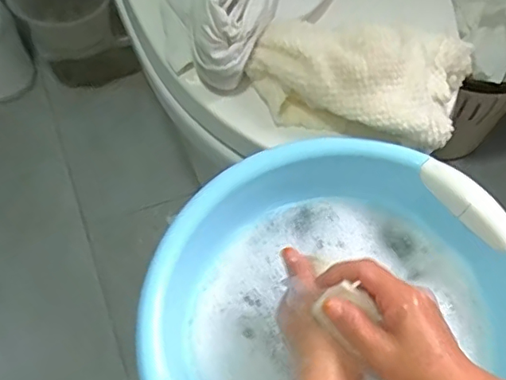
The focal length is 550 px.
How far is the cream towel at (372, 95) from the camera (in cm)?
54.5
